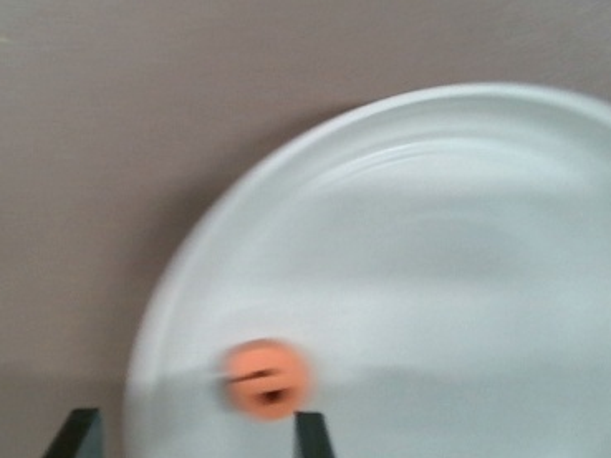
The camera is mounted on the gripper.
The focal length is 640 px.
Q1. Looking at this photo, what's the depth of pixel (327, 242)? Answer in inches.
A1. 8.0 inches

Q2. Compare the depth of pixel (239, 220) and pixel (596, 283). Which is farther?
A2. Pixel (596, 283)

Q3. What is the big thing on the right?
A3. It is a round white plate, partly out of view.

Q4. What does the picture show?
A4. A blurry close-up shows a small, rounded orange object with dark slots on a white plate, with two dark gripper tips at the bottom edge.

Q5. Pixel (80, 42) or the beige plate located at (504, 280), farther from camera?
A5. The beige plate located at (504, 280)

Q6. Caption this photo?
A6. Orange object on a white plate

Q7. distance camera pixel (53, 149)
Answer in inches.
A7. 7.5 inches

